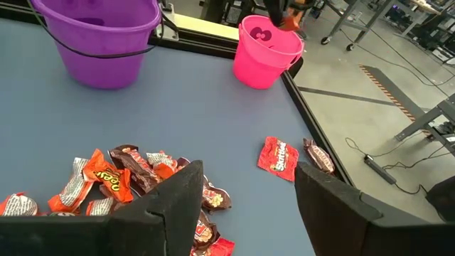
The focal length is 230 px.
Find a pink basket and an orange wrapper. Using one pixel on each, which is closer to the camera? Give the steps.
Pink basket: at (267, 54), depth ≈ 46.3 cm
Orange wrapper: at (102, 171), depth ≈ 27.1 cm
Compare the depths: 27.1 < 46.3
Closer to the camera: orange wrapper
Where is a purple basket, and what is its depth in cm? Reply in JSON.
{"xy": [102, 27], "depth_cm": 28.4}
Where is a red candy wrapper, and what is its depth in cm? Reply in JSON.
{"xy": [279, 157], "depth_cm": 42.0}
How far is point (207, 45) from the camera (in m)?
0.57
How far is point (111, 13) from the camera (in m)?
0.40
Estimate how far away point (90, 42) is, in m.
0.30
